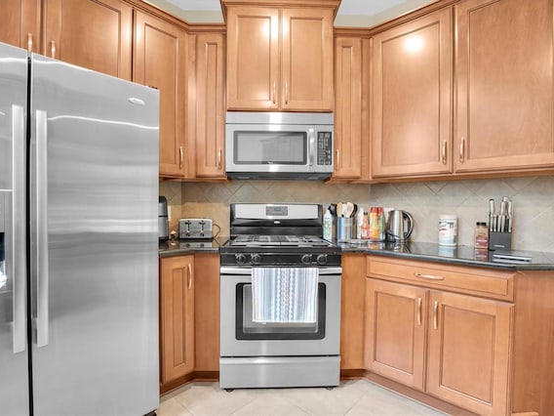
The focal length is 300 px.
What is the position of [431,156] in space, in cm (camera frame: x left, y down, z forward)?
(-100, -33, 197)

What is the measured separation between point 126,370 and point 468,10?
9.01 ft

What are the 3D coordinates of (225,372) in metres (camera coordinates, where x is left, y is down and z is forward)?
(0.32, 1.02, 1.88)

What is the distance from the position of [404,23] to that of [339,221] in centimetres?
143

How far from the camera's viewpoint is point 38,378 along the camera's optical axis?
1229 mm

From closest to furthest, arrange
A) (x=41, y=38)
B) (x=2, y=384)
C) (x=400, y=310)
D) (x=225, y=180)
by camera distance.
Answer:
1. (x=2, y=384)
2. (x=41, y=38)
3. (x=400, y=310)
4. (x=225, y=180)

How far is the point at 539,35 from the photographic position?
1.61m

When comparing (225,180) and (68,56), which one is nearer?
(68,56)

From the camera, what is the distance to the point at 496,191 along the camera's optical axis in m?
2.01

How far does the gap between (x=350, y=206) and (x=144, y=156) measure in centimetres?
152

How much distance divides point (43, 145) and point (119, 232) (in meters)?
0.48

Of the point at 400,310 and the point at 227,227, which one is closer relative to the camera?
the point at 400,310

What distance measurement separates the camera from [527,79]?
1.65 meters

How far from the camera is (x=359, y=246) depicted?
204cm

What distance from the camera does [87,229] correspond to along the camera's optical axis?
1339 mm

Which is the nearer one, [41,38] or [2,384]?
[2,384]

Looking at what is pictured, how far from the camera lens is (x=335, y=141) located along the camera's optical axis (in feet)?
7.25

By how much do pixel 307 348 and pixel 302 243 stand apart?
65 cm

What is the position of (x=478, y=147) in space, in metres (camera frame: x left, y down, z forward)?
(-1.19, -0.35, 1.81)

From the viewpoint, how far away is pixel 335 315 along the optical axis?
1.93 metres

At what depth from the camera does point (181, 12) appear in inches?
97.1

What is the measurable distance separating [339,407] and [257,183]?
5.38 feet

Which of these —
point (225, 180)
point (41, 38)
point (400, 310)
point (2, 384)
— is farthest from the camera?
point (225, 180)
